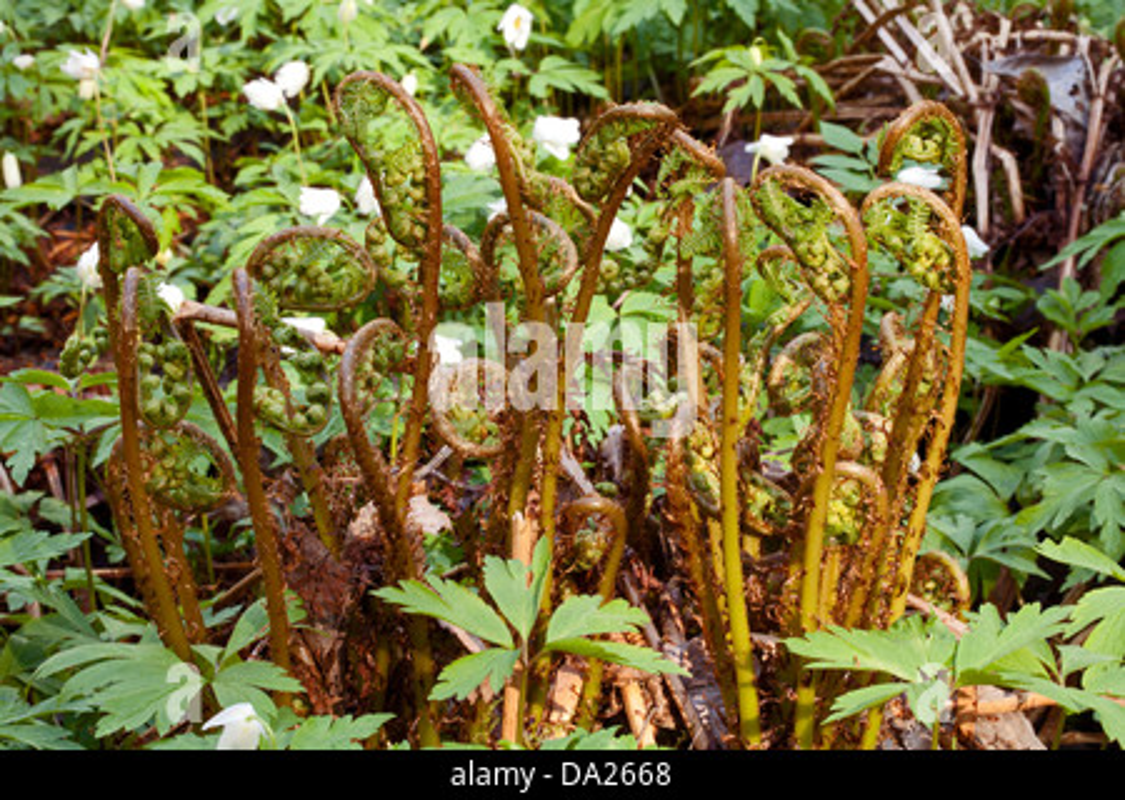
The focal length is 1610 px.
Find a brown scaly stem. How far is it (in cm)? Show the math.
Pixel: (583, 303)
Edge pixels: (533, 708), (638, 108)
Span in the image = √((638 − 533)² + (708 − 108)²) = 609 px
True span ≈ 26.2 cm
Distance = focal length × true span ÷ span in the image = 1610 × 26.2 ÷ 609 = 69.3 cm
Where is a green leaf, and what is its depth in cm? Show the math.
Pixel: (878, 648)
Edge pixels: (791, 648), (953, 646)
Span in the image = √((953 − 791)² + (648 − 646)²) = 162 px
True span ≈ 6.9 cm
Distance = focal length × true span ÷ span in the image = 1610 × 6.9 ÷ 162 = 68.6 cm
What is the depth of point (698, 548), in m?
0.762
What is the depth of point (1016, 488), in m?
0.990
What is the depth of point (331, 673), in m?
0.751
